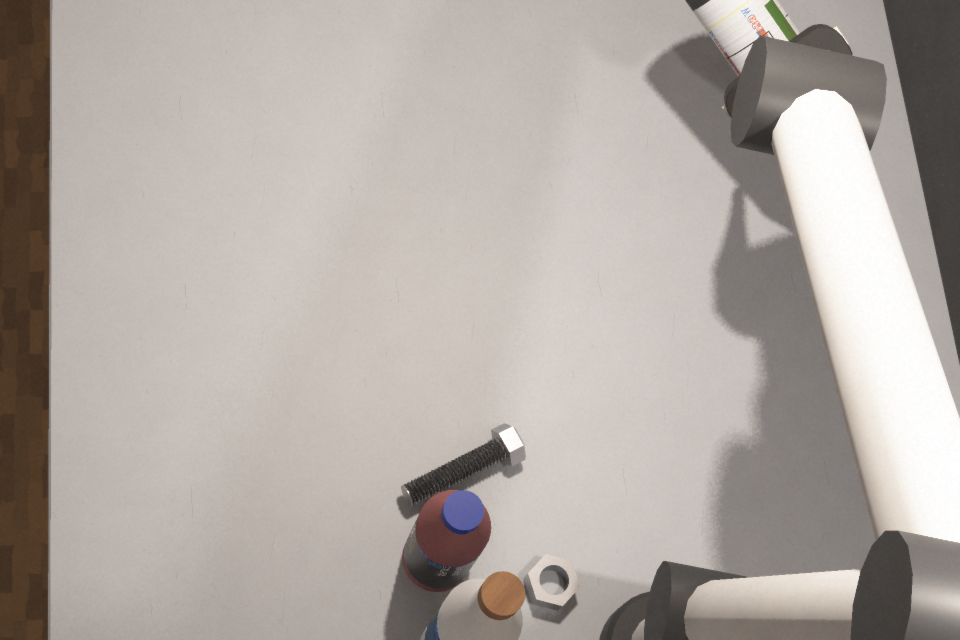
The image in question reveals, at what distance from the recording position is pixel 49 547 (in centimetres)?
125.2

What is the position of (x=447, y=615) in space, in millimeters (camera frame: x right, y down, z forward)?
(-23, 212, 1132)

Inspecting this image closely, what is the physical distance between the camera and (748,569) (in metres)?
1.334

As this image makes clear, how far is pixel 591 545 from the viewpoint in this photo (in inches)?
51.99

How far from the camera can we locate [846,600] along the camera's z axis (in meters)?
0.797

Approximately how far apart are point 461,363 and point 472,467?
4.02 inches

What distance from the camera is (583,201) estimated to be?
1.437 m

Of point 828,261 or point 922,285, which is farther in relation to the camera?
point 922,285

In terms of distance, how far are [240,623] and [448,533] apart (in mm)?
207

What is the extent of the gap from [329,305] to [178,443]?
0.176 metres

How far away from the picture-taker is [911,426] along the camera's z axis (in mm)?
772

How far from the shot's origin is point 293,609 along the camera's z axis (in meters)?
1.263

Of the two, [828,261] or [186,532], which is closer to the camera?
[828,261]

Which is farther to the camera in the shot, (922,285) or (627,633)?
(922,285)

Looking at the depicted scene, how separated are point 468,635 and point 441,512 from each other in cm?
9.5

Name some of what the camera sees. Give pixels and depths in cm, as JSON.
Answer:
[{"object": "bottle", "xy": [446, 540], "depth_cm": 117.0}]

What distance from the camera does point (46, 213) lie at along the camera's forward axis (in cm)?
234.4

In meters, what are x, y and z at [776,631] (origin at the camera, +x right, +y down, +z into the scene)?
(0.170, 0.179, 0.904)
